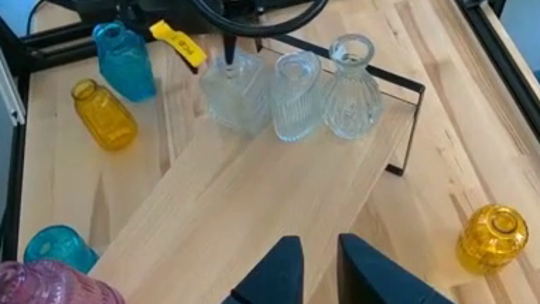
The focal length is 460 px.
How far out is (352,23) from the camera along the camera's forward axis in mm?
762

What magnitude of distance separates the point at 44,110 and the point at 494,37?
0.71 meters

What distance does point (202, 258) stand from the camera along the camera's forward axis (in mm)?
433

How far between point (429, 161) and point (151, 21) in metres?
0.41

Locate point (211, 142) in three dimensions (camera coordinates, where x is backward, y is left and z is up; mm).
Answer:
(-500, 63, 10)

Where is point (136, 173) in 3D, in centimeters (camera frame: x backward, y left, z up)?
(-66.8, 19.4, -3.1)

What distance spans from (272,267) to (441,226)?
0.53 m

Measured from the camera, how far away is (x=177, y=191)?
0.47m

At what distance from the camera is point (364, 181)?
1.480ft

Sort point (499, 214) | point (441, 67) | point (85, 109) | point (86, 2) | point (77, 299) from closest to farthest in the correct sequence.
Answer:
point (77, 299) < point (86, 2) < point (499, 214) < point (85, 109) < point (441, 67)

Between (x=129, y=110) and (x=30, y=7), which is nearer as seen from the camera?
(x=129, y=110)

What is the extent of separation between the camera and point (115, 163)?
2.240 feet

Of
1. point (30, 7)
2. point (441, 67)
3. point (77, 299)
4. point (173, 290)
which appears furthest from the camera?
point (30, 7)

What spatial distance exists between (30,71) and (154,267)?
532mm

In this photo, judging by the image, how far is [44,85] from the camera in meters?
0.79

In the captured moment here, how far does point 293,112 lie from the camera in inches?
18.28

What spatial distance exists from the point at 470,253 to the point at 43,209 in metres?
0.57

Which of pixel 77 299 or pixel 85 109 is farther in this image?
pixel 85 109

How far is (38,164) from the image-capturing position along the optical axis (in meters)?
0.70

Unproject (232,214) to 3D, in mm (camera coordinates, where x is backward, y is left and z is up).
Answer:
(-453, 37, -62)

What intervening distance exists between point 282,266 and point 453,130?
604mm

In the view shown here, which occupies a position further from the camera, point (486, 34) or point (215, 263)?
point (486, 34)

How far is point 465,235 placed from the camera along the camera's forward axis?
503 millimetres
